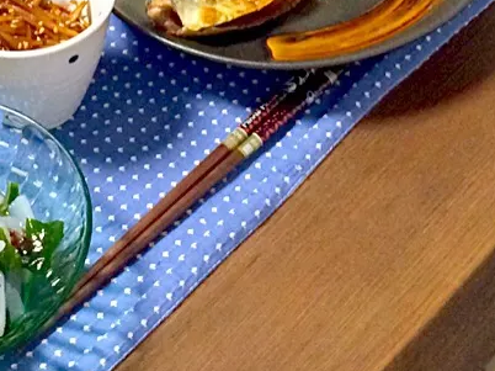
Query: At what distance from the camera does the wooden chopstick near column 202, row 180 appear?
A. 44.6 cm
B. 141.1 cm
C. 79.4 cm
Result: C
